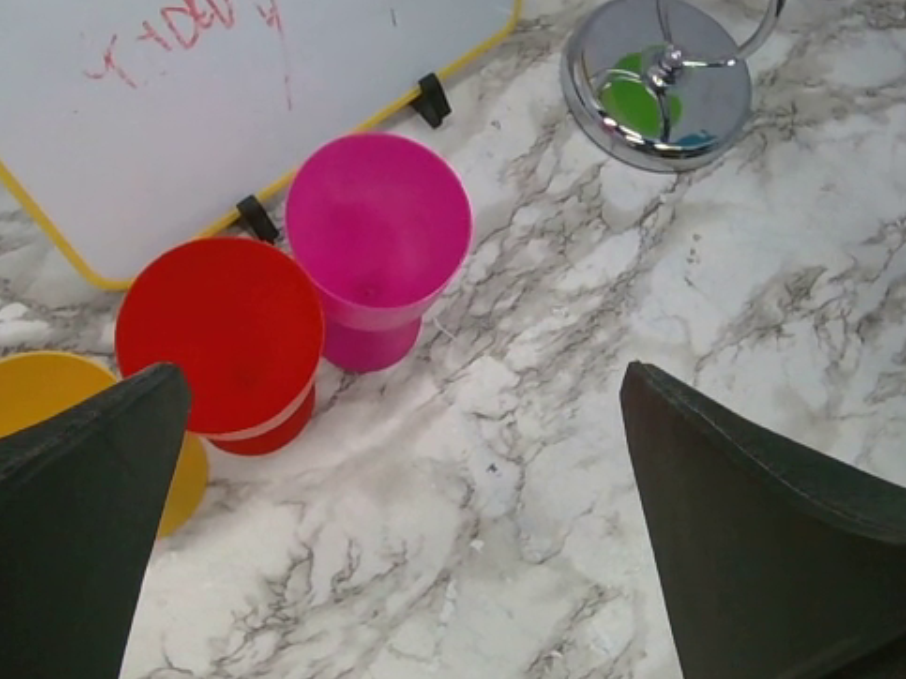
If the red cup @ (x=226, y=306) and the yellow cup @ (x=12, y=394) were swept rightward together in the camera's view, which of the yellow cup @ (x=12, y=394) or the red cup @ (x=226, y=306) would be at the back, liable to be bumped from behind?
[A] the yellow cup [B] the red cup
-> A
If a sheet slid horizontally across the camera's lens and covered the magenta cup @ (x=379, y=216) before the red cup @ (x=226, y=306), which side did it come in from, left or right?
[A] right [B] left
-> A
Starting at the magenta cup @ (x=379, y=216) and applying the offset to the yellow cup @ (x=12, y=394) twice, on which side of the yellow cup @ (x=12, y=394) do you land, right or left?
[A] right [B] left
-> B
